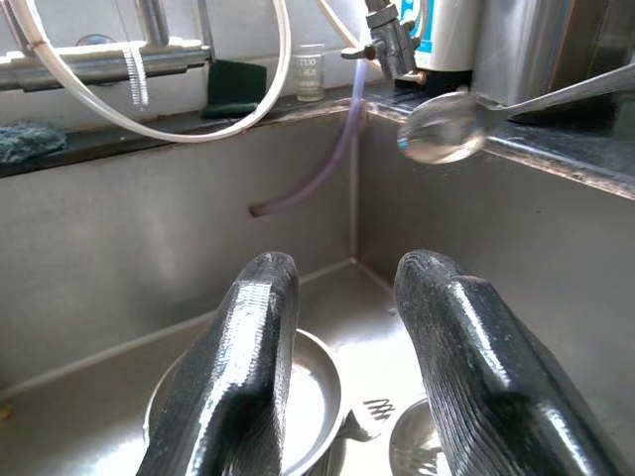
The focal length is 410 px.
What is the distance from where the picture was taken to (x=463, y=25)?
0.403 metres

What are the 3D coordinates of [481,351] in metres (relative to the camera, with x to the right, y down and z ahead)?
(0.024, 0.017, 0.060)

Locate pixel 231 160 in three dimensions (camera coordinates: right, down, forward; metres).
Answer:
(-0.096, -0.084, 0.424)

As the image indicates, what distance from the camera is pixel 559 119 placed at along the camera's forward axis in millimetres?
354

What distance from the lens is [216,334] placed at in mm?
63

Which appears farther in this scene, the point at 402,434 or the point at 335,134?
the point at 335,134

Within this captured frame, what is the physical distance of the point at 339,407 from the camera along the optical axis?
35.3 cm

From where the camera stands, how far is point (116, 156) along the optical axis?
364 millimetres

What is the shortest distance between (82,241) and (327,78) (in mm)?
334

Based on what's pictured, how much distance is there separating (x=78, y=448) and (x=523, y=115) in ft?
1.659

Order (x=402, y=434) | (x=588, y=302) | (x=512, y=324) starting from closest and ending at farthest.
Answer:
(x=512, y=324) < (x=588, y=302) < (x=402, y=434)

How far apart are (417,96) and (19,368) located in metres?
0.517

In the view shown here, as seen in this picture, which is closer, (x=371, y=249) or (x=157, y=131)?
(x=157, y=131)

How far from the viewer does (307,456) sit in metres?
0.337

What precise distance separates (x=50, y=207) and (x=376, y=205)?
33.9 cm

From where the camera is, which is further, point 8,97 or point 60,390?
point 60,390

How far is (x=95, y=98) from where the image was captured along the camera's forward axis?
0.325 metres

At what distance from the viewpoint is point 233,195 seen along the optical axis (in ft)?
1.452

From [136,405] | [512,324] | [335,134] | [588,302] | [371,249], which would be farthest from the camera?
[371,249]

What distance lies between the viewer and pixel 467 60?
0.421 metres

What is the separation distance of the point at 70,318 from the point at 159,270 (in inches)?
3.86

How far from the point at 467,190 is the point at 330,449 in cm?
26.3

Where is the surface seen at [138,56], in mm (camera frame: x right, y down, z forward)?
(-150, -150, 323)
